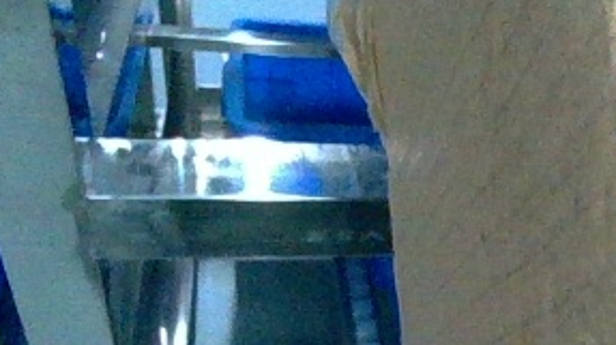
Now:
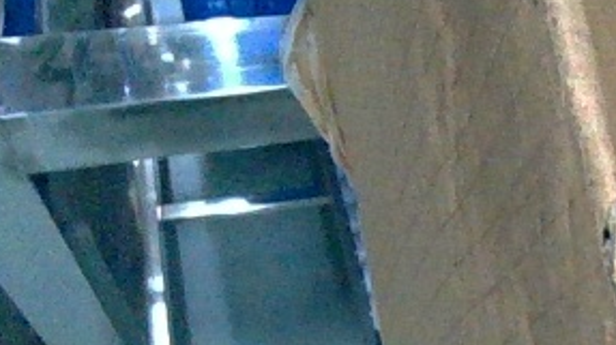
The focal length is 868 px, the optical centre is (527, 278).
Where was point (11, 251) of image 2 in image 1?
[61, 343]
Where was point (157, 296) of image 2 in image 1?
out of view
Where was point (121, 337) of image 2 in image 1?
out of view
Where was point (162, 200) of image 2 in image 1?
out of view
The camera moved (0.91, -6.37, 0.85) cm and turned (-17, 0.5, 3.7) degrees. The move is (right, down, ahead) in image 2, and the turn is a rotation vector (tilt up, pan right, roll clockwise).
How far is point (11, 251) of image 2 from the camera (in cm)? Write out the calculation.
Same point in image 1: (61, 343)
Lens distortion: small
Without the rotation = (61, 343) rotated by (17, -0.5, -3.7) degrees = (40, 113)
Disparity in y = 113 − 251 = -138 px
Pixels from centre = 113 − 278 = -165 px
Depth = (focal length × move down − pixels from centre × move ahead) / disparity = (868 × (-6.37) − (-165) × 0.85) / (-138) = (-5529.16 − (-140.25)) / (-138) = -5388.91 / (-138) = 39.1 cm
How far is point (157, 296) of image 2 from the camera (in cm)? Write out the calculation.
Same point in image 1: out of view, so can't triangulate
Estimated depth ≈ 78.9 cm
